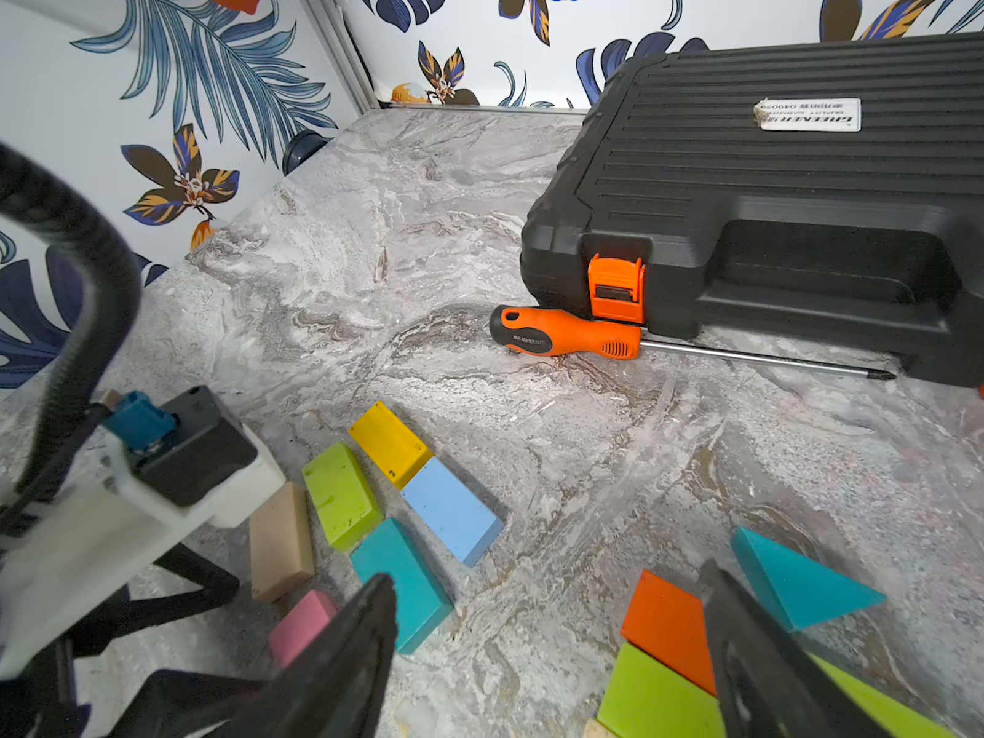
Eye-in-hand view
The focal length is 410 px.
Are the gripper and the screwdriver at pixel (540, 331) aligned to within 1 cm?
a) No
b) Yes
a

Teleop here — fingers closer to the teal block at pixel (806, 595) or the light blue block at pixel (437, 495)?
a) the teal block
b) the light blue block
a

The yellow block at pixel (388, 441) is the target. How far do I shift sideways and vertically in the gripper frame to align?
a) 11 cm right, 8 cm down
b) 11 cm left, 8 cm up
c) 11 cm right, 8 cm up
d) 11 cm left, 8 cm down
d

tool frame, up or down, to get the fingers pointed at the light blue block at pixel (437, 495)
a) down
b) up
a

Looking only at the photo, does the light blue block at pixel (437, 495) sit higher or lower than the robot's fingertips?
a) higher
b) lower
a

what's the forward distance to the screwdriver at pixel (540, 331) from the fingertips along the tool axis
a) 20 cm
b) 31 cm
a

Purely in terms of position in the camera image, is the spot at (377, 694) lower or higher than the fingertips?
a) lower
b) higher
a

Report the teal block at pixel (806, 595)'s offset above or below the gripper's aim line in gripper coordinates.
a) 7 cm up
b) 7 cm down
b

